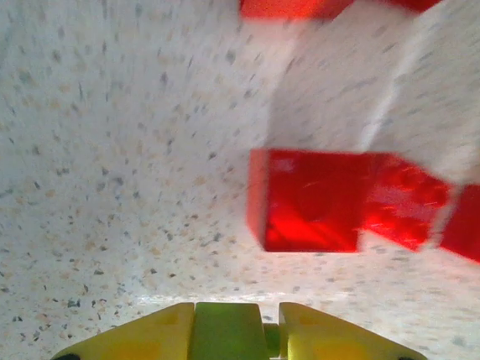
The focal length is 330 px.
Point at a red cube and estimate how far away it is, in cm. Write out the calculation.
Location: (305, 195)
Edges: (307, 251), (312, 152)
Size in pixels = √((312 - 307)² + (251 - 152)²) = 99 px
Physical size ≈ 3.1 cm
Depth = focal length · physical size / size in pixels = 330 · 3.1 / 99 = 10.3 cm
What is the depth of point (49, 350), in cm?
14.2
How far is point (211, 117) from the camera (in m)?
0.133
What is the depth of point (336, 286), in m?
0.152
